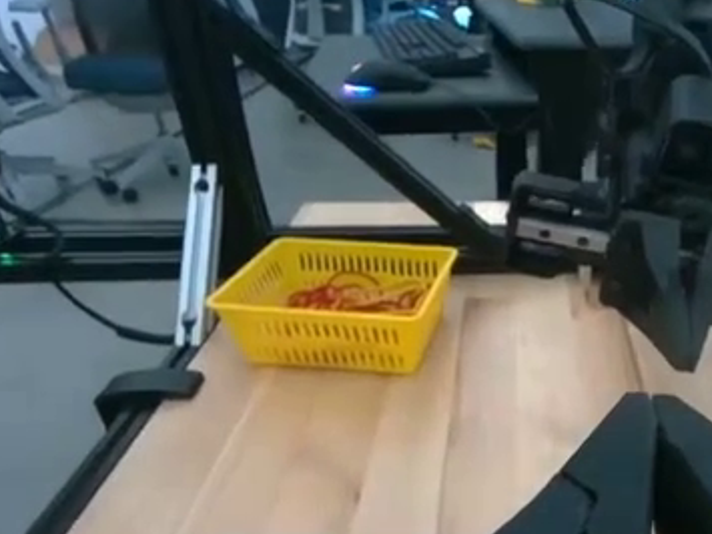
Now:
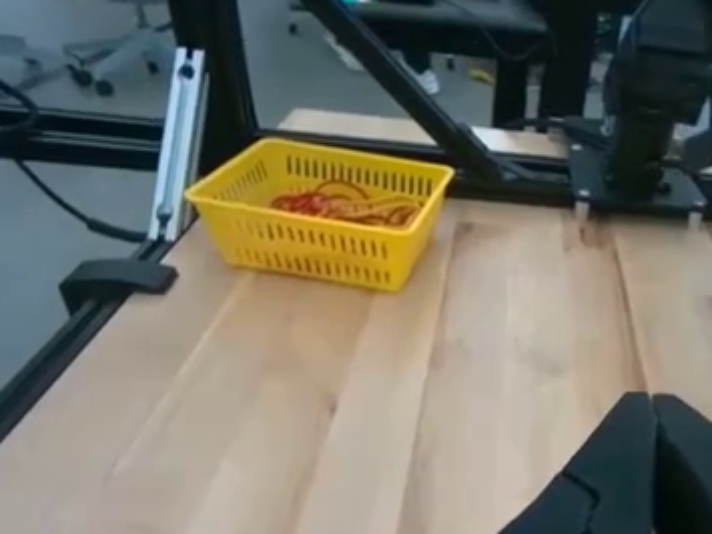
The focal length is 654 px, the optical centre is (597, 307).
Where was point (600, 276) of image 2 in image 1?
[608, 337]
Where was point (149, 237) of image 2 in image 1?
[176, 344]
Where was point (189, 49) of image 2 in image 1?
[203, 164]
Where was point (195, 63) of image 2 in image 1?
[209, 176]
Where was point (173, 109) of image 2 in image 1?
[191, 221]
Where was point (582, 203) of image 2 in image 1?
[585, 267]
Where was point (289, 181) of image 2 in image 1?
[303, 277]
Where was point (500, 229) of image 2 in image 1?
[507, 301]
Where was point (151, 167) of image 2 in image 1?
[174, 276]
